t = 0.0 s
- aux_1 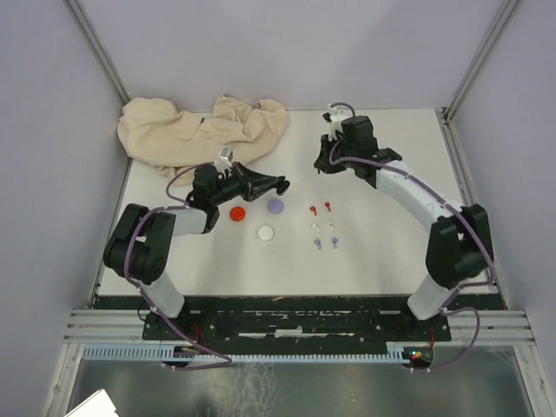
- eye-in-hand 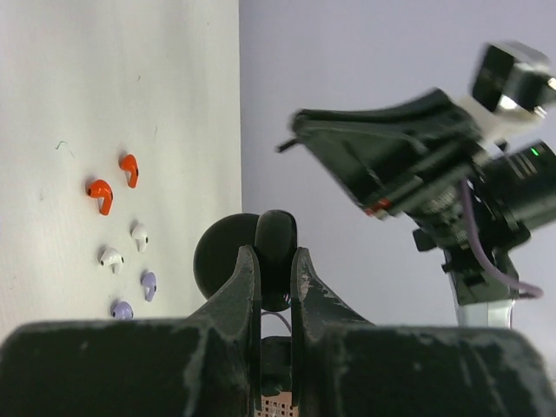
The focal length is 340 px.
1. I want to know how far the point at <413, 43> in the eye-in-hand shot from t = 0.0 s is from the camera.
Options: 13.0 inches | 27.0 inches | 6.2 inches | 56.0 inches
27.0 inches
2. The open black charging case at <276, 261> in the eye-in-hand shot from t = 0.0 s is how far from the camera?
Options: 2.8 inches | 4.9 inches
4.9 inches
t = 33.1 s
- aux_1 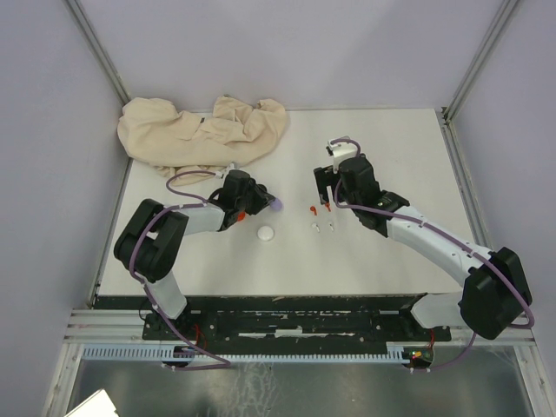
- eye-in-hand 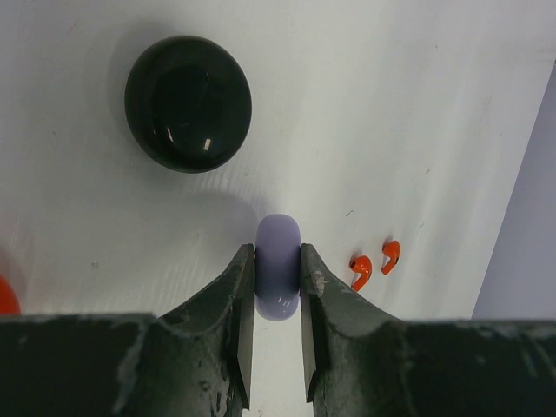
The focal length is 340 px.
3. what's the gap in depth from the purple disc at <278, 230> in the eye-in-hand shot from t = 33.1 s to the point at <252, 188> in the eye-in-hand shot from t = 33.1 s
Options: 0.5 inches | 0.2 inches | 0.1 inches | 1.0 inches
1.0 inches
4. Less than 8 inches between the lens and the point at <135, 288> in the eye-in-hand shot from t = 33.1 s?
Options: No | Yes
Yes
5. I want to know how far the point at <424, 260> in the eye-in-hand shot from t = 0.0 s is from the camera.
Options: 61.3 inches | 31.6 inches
31.6 inches
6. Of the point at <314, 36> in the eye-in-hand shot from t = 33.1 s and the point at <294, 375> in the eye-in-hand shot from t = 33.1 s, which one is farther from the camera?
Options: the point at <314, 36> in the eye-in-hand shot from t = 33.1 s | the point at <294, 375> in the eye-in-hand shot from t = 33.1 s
the point at <294, 375> in the eye-in-hand shot from t = 33.1 s
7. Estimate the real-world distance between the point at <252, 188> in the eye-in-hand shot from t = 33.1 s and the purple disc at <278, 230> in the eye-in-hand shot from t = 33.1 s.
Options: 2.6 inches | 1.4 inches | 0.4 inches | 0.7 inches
1.4 inches
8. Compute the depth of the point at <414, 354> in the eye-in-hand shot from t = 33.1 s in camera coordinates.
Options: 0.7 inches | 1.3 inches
1.3 inches
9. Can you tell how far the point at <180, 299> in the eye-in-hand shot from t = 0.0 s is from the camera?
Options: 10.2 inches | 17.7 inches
17.7 inches
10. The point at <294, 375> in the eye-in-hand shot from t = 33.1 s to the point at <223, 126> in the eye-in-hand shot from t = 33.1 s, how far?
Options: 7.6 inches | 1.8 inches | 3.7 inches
7.6 inches
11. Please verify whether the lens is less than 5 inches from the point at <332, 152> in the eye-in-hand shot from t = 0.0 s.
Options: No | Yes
No
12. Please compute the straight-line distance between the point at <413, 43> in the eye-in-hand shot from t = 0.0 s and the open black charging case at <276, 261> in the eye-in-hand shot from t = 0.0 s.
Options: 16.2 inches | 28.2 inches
28.2 inches
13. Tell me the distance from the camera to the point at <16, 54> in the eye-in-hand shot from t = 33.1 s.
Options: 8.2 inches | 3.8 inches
3.8 inches
